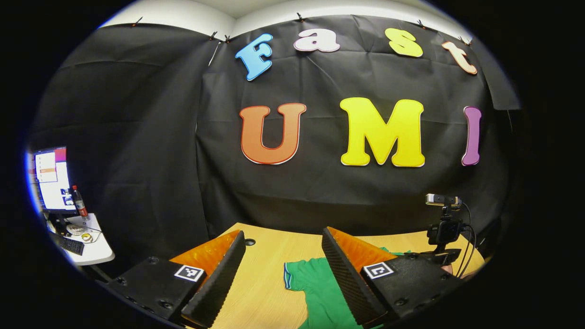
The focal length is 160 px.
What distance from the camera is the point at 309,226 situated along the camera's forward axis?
0.57 meters

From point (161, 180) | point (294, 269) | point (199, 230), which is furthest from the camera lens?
point (199, 230)

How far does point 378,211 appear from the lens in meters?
0.50

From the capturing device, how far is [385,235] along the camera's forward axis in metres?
0.46

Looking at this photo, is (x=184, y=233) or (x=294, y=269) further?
(x=184, y=233)

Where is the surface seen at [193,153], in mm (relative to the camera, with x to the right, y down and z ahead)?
(-499, -64, 655)

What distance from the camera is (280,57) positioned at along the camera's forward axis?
1.731 feet

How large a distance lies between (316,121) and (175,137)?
0.63 metres

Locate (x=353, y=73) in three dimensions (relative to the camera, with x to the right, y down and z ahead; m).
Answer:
(0.248, -0.411, 0.471)

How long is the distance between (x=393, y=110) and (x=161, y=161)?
3.210ft

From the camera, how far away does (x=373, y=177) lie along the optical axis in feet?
1.63

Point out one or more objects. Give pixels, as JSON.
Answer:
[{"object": "spread sleeve", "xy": [312, 283]}, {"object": "monitor", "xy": [53, 179]}, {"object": "small stand", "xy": [443, 224]}, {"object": "bottle", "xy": [80, 202]}, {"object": "side table", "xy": [91, 250]}]

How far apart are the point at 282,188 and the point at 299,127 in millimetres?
273

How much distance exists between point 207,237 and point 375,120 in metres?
1.06

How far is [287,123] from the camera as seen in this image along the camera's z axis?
0.56 metres

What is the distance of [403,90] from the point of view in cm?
42.3

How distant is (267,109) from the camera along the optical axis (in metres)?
0.57

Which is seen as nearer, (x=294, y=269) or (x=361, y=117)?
(x=294, y=269)
